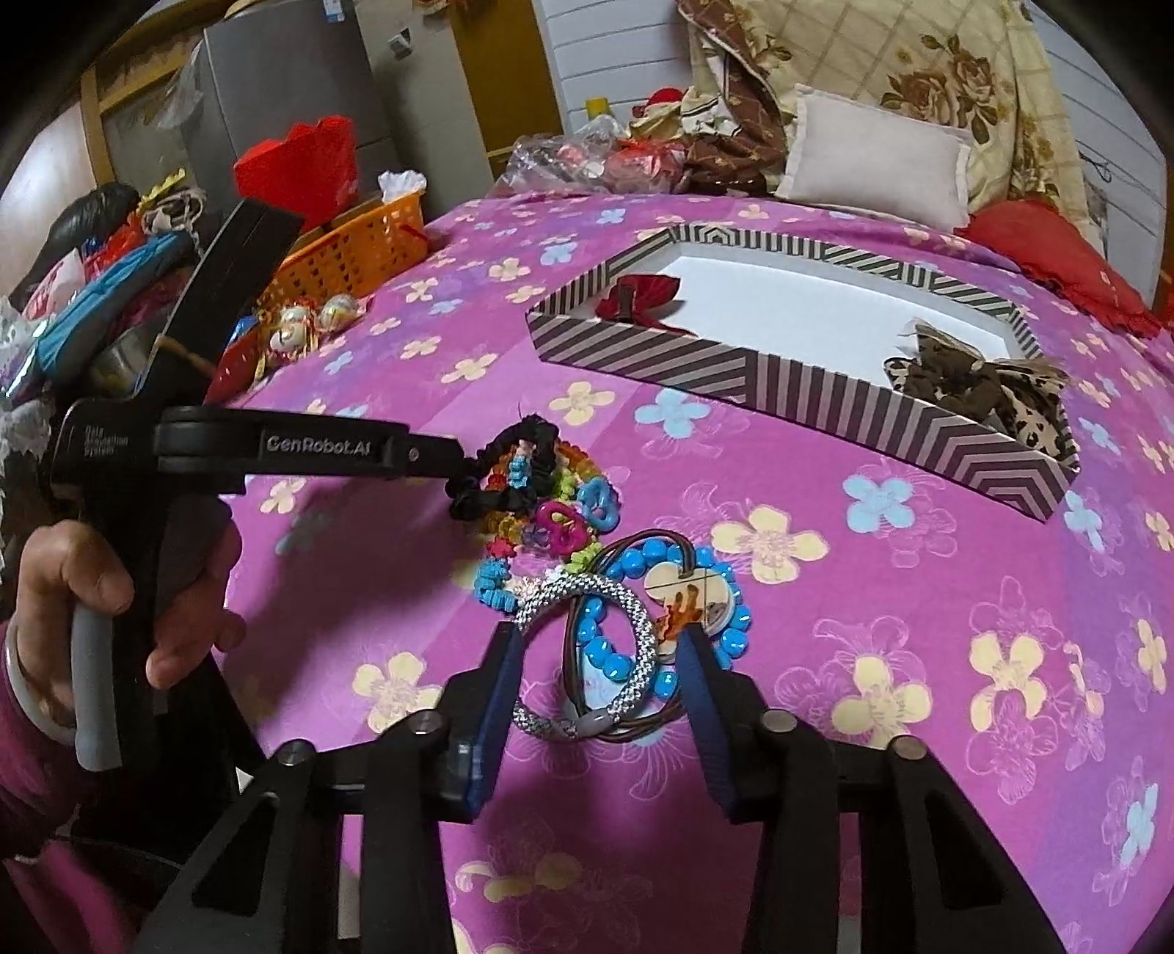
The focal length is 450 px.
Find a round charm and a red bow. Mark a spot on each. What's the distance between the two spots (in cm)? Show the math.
Round charm: at (703, 591), depth ≈ 14.7 cm
Red bow: at (629, 299), depth ≈ 27.9 cm
Offset in the image plane ≈ 17.3 cm
Depth offset = 27.9 - 14.7 = 13.2 cm
Straight-line distance = sqrt(offset in the image plane^2 + depth offset^2) = sqrt(17.3^2 + 13.2^2) = 21.8 cm
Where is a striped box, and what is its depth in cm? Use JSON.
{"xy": [963, 452], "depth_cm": 15.4}
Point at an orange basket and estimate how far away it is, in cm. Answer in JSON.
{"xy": [381, 243], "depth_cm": 52.7}
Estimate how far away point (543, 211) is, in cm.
68.5
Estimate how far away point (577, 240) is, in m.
0.500
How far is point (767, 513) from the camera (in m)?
0.181
